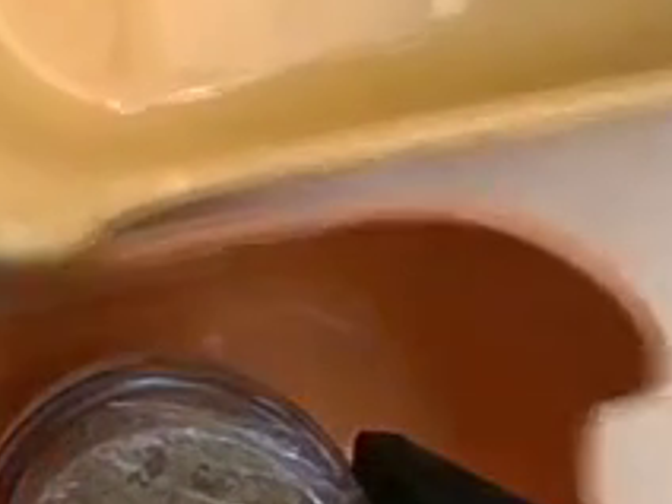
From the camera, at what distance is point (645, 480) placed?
0.18 metres

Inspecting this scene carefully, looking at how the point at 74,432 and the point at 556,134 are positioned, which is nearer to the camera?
the point at 74,432

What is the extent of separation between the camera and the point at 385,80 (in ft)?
0.52

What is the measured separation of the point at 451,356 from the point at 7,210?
88 mm

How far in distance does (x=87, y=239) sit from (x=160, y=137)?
6.2 cm

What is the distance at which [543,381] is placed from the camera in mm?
144

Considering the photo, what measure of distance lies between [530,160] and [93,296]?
0.07m

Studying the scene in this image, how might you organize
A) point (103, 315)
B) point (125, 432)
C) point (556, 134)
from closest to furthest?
point (125, 432) → point (103, 315) → point (556, 134)

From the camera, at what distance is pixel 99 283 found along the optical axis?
14.6 cm

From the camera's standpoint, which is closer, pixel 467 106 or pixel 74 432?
pixel 74 432

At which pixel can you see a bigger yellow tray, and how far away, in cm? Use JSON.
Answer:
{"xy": [324, 26], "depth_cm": 15.8}

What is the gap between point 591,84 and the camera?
0.17 metres

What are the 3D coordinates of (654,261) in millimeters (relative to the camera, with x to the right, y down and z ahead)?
(46, 2, 174)

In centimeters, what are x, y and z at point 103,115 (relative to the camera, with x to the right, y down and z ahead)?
(-3.4, -2.0, 14.8)

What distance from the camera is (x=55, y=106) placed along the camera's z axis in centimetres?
14.5

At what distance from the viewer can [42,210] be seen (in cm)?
8.5

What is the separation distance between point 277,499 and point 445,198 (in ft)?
0.28

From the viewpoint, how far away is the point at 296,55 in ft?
0.51
